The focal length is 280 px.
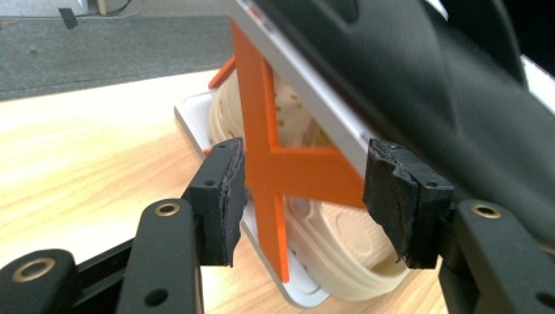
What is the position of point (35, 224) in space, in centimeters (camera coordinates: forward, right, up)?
(21.6, -18.4, -5.2)

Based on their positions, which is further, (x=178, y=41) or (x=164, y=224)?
(x=178, y=41)

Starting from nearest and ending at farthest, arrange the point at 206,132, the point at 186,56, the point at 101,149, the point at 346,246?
1. the point at 346,246
2. the point at 101,149
3. the point at 206,132
4. the point at 186,56

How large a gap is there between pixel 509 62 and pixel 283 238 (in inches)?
7.00

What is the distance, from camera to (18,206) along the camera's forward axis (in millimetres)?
219

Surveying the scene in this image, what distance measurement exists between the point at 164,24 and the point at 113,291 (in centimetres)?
159.5

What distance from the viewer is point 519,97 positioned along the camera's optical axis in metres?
0.138

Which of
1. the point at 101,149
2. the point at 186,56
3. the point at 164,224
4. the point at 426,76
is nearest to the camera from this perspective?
the point at 164,224

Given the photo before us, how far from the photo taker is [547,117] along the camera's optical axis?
5.41 inches

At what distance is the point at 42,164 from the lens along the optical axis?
241 millimetres

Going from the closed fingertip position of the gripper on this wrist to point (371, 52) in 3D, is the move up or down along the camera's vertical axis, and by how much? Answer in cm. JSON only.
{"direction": "up", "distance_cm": 5.1}

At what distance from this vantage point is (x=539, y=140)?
4.91 inches

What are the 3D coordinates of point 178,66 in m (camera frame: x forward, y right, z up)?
(1.270, -0.438, 0.406)

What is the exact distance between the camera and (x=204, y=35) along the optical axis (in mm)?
1447

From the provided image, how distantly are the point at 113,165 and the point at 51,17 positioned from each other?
4.499ft

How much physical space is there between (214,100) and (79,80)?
104.3 cm

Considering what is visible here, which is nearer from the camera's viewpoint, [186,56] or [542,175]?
[542,175]

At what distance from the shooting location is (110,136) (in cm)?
27.4

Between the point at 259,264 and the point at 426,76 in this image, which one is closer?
the point at 426,76

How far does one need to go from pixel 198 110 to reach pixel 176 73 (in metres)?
1.034

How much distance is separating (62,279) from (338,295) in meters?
0.223

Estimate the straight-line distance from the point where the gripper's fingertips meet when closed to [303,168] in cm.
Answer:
5.1

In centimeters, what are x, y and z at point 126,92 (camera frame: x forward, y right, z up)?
(30.8, -16.4, 7.0)

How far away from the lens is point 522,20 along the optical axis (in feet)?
2.939

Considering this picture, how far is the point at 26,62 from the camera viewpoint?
1.034 metres

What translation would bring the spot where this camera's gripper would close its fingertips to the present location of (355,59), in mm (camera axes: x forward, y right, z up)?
(11, 24, 49)

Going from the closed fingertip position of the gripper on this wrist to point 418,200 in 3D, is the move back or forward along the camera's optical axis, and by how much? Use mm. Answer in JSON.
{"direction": "back", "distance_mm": 39}
